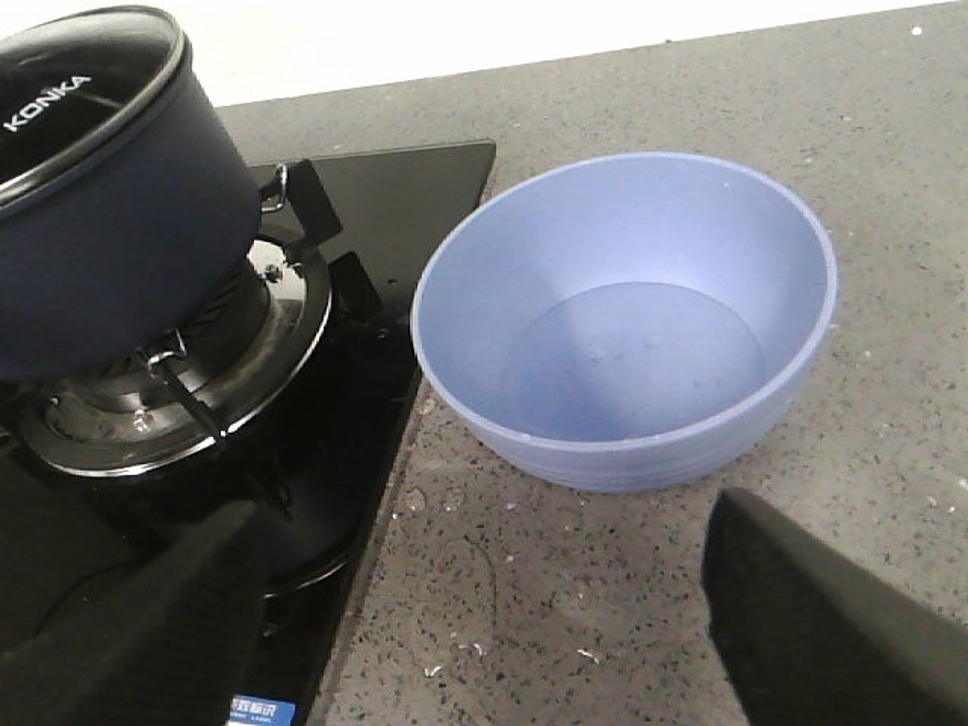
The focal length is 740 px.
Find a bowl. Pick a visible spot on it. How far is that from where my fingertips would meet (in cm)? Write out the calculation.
Where the fingertips would meet: pixel (494, 548), depth ≈ 11.7 cm
Bowl: pixel (628, 324), depth ≈ 32.5 cm
Ahead = object depth − fingertip depth = 32.5 − 11.7 = 20.8 cm
Right of the fingertips ≈ 6.0 cm
Down from the fingertips ≈ -4.2 cm
Distance = √(ahead² + right² + down²) = √(20.8² + 6.0² + (-4.2)²) = 22.1 cm
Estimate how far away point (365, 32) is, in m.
0.551
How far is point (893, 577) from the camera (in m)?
0.242
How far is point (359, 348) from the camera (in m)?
0.373
